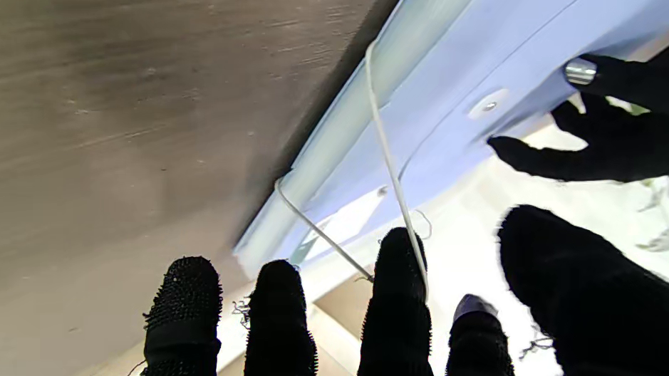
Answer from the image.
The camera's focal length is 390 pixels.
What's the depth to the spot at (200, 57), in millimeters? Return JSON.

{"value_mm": 94}

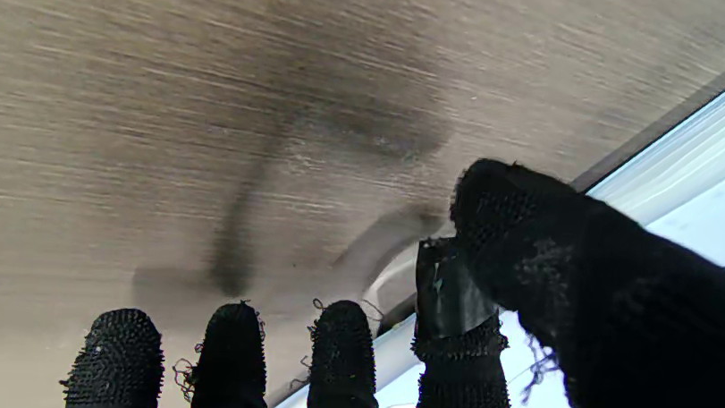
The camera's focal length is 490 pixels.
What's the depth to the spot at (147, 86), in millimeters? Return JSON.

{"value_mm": 82}

